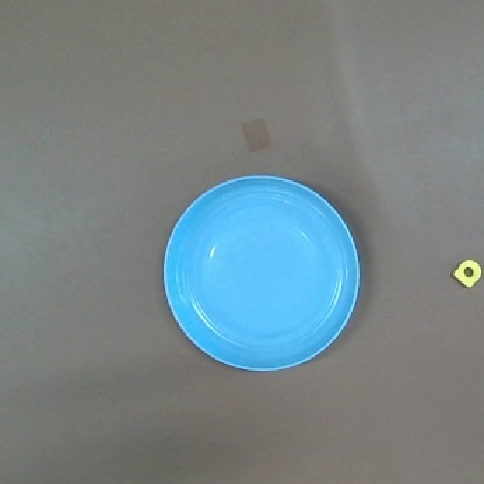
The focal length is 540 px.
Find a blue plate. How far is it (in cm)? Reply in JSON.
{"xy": [262, 273], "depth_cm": 56.8}
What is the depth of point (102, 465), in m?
0.598
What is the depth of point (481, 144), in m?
0.557
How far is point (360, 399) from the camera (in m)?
0.589
